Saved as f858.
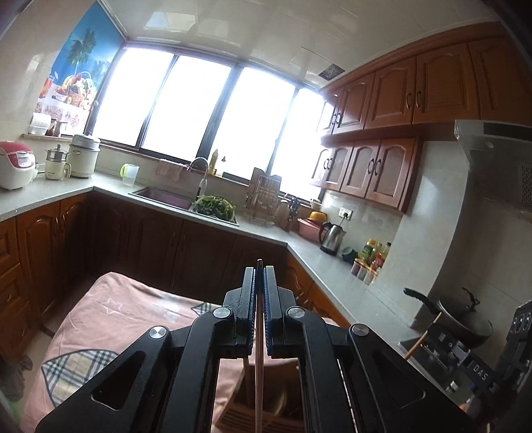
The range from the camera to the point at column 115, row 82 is one hundred forty-four centimetres.
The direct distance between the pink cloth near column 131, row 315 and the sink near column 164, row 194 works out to one hundred thirty centimetres.
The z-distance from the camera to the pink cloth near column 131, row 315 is thirty-nine centimetres.
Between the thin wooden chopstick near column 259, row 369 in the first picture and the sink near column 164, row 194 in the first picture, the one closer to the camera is the thin wooden chopstick.
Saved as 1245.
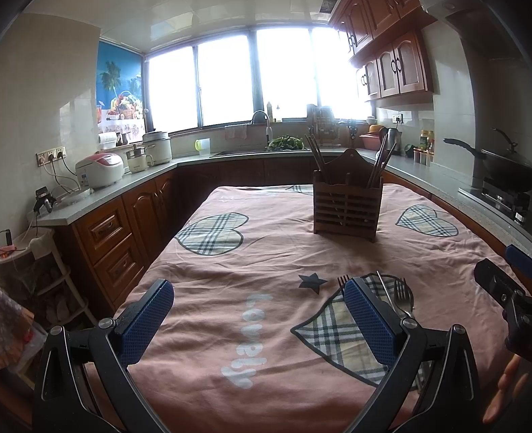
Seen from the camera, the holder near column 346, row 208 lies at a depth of forty-one centimetres.
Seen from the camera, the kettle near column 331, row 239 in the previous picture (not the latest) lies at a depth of one hundred fifty-six centimetres.
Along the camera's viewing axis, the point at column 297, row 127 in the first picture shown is two hundred seven centimetres out.
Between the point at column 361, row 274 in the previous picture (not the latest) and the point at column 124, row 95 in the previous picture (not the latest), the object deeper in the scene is the point at column 124, row 95 in the previous picture (not the latest).
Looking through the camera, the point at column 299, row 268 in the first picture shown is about one hundred nineteen centimetres away.
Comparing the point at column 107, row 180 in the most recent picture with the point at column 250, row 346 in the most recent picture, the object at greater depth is the point at column 107, row 180 in the most recent picture.
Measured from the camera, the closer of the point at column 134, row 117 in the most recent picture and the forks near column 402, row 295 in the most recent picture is the forks near column 402, row 295 in the most recent picture.
